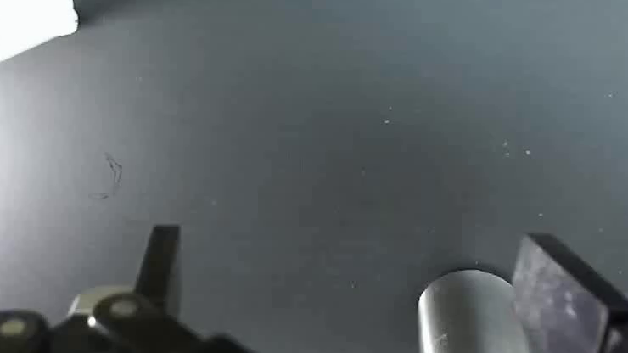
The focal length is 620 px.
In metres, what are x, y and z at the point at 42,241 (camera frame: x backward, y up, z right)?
(-0.682, -0.075, -0.312)

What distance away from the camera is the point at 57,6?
0.55 meters

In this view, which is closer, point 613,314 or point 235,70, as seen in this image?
point 613,314

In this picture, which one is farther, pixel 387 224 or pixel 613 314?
pixel 387 224

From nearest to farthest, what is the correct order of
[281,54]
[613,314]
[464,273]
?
[613,314] < [281,54] < [464,273]

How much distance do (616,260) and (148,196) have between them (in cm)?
44.4

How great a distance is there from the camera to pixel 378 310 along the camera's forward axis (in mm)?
644

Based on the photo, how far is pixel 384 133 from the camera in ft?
1.90

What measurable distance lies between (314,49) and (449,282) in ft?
0.82

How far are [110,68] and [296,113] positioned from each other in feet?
0.62

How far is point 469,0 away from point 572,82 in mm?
107

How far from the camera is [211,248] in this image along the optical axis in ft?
2.13

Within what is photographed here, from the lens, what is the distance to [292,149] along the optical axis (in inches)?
23.47

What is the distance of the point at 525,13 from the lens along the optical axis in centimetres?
52.6

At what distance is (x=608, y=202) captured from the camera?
570mm

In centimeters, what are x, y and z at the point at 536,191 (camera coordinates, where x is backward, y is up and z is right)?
(-57.6, -1.3, 19.2)

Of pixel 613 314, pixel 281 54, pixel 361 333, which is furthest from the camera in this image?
pixel 361 333

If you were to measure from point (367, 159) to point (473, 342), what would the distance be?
0.598 feet

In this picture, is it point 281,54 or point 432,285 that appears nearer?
point 281,54

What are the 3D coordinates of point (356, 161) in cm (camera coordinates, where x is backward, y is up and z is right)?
(-59.1, 1.4, 3.8)

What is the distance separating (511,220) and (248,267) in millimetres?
259

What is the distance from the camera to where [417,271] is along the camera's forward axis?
0.62 metres

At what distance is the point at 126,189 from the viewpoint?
639 millimetres
